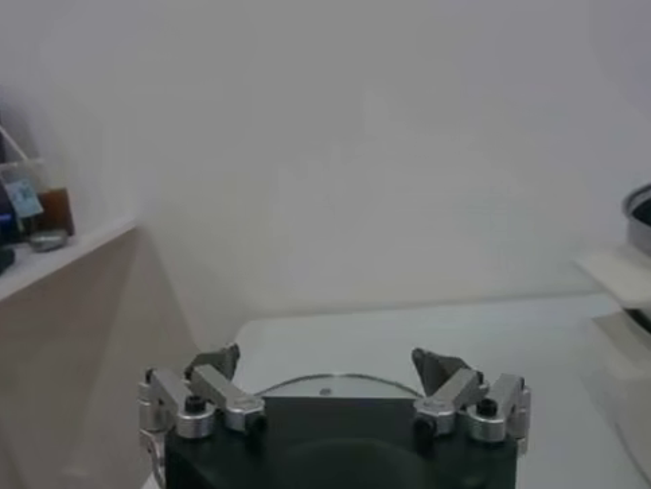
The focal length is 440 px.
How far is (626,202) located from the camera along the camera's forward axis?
363mm

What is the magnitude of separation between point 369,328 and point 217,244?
11.71 inches

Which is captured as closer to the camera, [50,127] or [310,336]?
[310,336]

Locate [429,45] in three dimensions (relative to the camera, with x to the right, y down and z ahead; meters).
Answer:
(0.142, -0.272, 0.610)

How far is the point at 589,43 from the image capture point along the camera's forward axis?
0.577 m

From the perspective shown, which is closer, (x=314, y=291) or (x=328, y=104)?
(x=328, y=104)

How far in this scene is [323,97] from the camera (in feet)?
2.157

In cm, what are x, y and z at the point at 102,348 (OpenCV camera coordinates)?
(-45.8, 21.3, 88.9)

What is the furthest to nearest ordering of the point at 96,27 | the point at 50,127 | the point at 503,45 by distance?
the point at 50,127, the point at 96,27, the point at 503,45

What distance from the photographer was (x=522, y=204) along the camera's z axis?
2.147 feet

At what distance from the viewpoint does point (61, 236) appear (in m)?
0.622

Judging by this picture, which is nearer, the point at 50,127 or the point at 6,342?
the point at 50,127

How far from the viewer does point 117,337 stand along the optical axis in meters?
0.874

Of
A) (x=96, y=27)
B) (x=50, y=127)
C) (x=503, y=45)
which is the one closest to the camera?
(x=503, y=45)

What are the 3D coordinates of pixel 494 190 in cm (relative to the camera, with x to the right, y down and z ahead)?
(24.7, -7.9, 65.6)

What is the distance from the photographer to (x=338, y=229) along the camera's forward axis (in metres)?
0.718

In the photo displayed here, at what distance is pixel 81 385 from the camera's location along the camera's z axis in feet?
3.062

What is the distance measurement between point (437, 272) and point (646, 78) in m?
0.372

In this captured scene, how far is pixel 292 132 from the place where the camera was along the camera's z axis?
2.236 feet

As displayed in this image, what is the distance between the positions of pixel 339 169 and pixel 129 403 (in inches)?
26.58

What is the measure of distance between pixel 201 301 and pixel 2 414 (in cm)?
64.1

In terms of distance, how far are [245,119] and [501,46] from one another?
377 mm

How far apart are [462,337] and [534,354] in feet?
0.316
